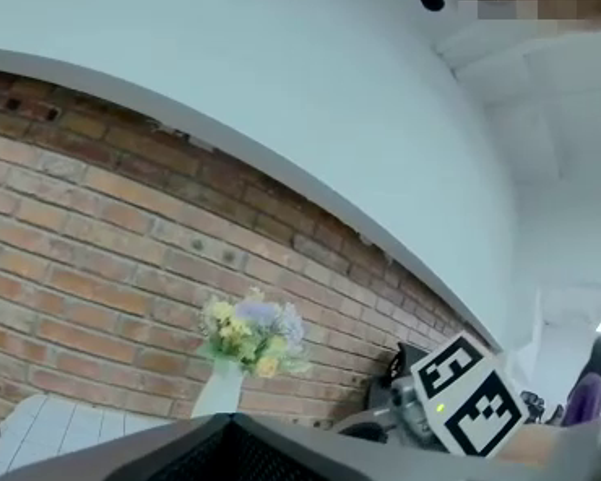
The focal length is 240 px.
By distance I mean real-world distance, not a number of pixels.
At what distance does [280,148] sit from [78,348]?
62.5cm

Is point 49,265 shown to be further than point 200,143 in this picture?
No

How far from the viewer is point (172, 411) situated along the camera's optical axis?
1.458 feet

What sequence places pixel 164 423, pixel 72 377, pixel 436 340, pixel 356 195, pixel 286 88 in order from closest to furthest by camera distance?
pixel 72 377 → pixel 164 423 → pixel 286 88 → pixel 356 195 → pixel 436 340

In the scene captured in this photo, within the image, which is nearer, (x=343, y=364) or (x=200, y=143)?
(x=200, y=143)

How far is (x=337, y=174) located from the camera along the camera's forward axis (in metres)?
0.64

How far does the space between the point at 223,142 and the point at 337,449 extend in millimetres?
575

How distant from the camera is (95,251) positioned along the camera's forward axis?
400 millimetres

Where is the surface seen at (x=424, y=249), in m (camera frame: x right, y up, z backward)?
(0.439, -0.020, -0.879)

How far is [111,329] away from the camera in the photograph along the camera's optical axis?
0.40m

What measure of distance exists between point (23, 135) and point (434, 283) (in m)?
1.40

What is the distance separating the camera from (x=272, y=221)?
2.205 ft

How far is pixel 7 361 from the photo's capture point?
0.764 feet

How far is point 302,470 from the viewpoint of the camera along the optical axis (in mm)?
53

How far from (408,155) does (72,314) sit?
1.08m

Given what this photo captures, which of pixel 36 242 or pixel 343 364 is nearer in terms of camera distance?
pixel 36 242

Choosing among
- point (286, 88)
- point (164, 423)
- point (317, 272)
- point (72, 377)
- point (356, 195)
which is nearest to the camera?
point (72, 377)

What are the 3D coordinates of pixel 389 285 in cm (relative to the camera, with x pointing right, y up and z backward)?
(34.8, -16.3, -96.5)

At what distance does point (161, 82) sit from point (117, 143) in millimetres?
178

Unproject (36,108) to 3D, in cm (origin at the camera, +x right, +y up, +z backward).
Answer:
(-56.1, 35.7, -34.3)

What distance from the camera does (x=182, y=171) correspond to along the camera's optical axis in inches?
21.29

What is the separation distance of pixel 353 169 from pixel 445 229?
570 mm

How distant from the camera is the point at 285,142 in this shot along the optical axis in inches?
21.75
